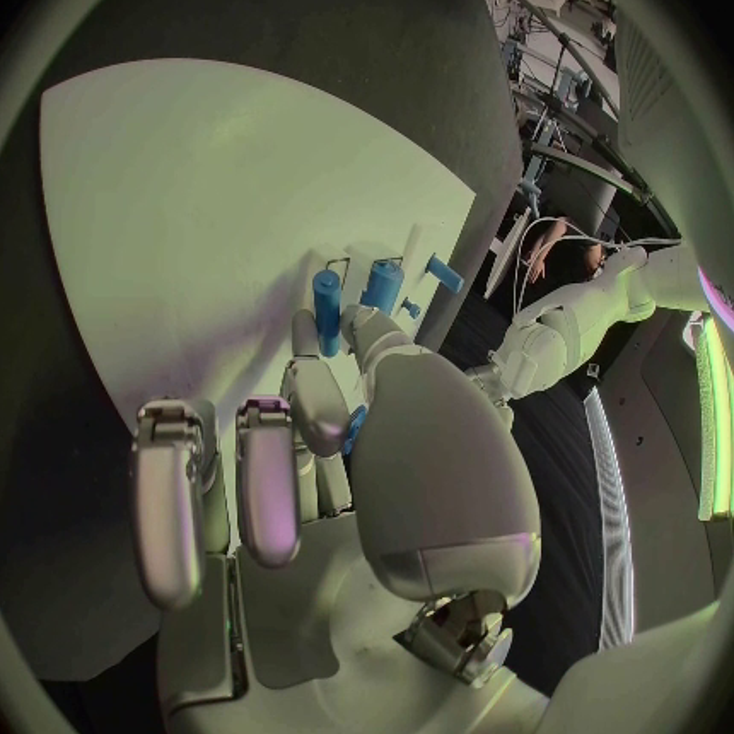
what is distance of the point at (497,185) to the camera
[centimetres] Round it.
About 36 centimetres from the camera.

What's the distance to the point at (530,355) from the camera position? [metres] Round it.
0.31 metres, roughly.

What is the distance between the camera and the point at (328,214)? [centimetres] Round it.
Around 12 centimetres.

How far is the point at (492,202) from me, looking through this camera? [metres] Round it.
Estimated at 0.38 metres.

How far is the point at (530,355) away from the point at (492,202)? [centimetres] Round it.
Best guess: 26 centimetres.

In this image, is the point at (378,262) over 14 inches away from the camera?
no

